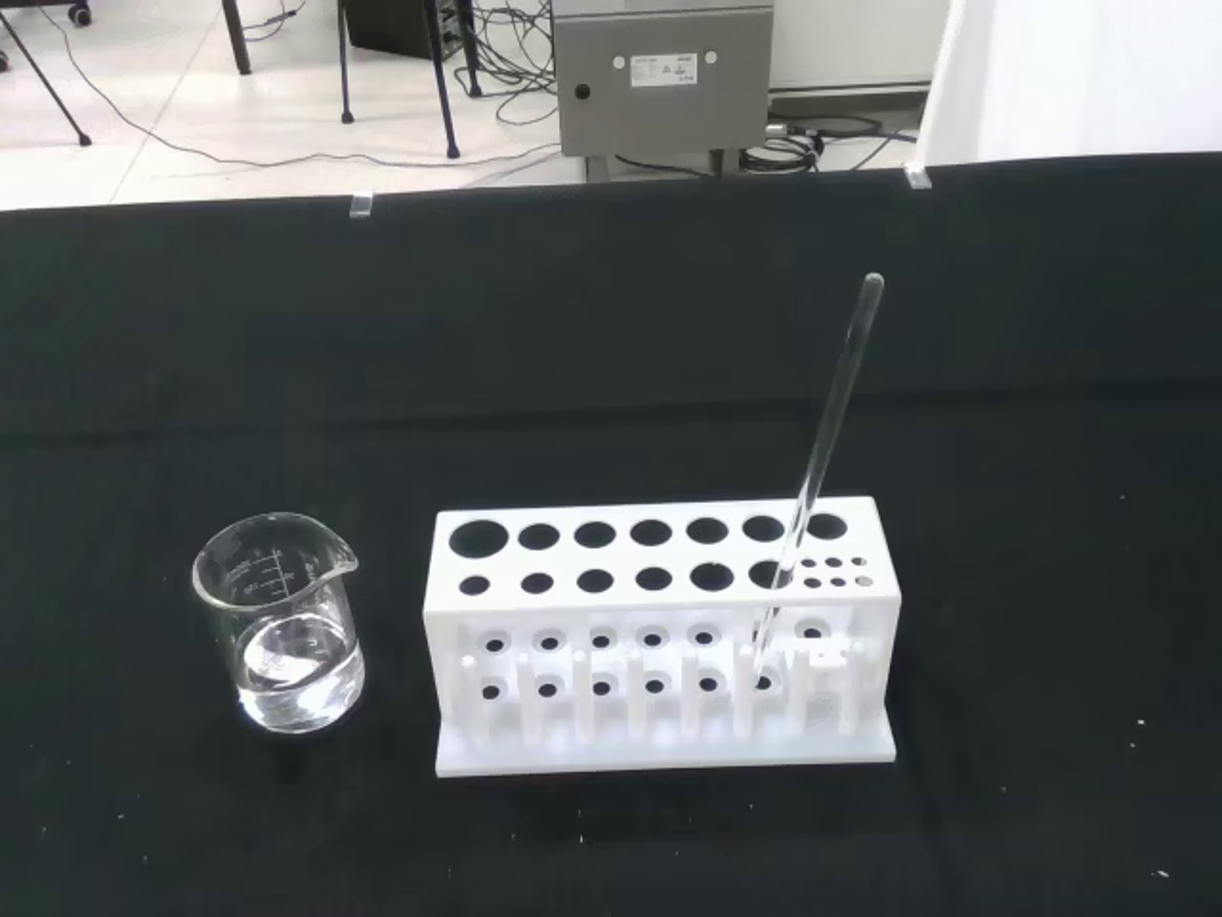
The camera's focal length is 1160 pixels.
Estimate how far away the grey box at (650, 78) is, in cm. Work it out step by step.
Actual size ~ 43.2 cm
Edge pixels: (558, 78), (768, 78)
Apparent size = 768 - 558 = 210 px
Distance from the camera = focal length * actual size / apparent size = 1160 * 43.2 / 210 = 238.6 cm
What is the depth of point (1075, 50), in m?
1.32
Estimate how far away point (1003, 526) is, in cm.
71.6
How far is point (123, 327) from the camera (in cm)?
90.7
